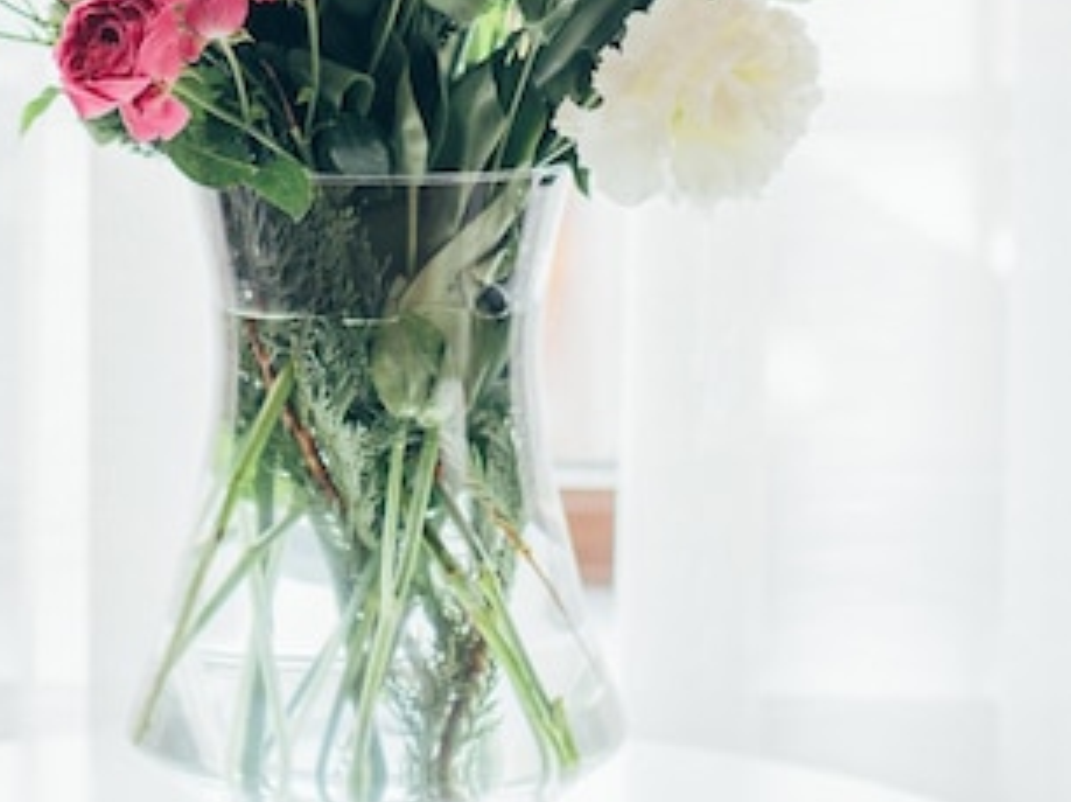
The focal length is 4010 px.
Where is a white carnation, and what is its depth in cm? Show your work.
Location: (698, 96)
Edges: (586, 166), (806, 29)
Size in pixels = √((806 − 586)² + (166 − 29)²) = 259 px
Real size ≈ 8.1 cm
Distance = focal length × real size ÷ size in pixels = 4010 × 8.1 ÷ 259 = 125.4 cm
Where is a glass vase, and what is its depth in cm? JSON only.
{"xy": [379, 558], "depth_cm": 129.9}
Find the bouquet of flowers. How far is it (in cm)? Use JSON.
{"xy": [411, 145], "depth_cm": 130.5}
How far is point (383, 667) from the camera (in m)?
1.298
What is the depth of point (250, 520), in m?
1.324
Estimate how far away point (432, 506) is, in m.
1.305
